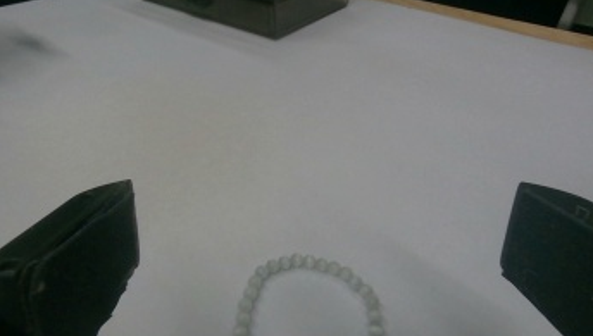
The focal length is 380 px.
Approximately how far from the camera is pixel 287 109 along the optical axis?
0.27 m

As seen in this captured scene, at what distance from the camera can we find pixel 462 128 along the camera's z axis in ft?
0.84

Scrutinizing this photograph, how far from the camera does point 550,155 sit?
0.23 m

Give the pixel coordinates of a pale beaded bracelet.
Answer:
(309, 317)

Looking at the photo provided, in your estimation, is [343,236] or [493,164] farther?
[493,164]

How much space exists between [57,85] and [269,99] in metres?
0.18

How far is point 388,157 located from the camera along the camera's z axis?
232 mm

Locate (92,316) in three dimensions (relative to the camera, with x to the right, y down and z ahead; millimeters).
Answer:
(-40, 29, 70)

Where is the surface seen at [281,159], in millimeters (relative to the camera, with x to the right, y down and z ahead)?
(-9, -5, 230)

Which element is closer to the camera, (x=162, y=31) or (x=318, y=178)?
(x=318, y=178)

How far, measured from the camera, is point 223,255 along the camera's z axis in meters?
0.18

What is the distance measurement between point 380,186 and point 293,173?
50 mm

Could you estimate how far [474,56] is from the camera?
0.34 meters

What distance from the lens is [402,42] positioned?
363 mm

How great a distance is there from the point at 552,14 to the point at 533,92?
1.51 metres

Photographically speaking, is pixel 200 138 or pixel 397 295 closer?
pixel 397 295

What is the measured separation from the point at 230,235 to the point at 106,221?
114mm

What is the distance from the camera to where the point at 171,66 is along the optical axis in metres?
0.33
